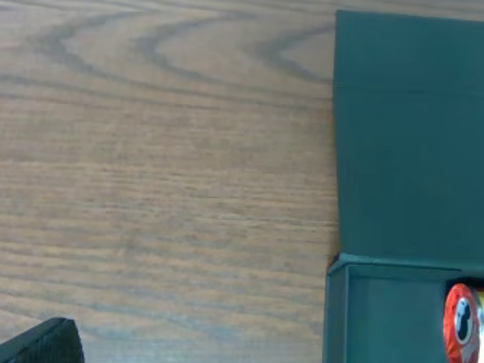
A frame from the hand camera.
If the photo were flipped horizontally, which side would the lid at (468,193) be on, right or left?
Left
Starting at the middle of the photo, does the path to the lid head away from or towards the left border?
Away from
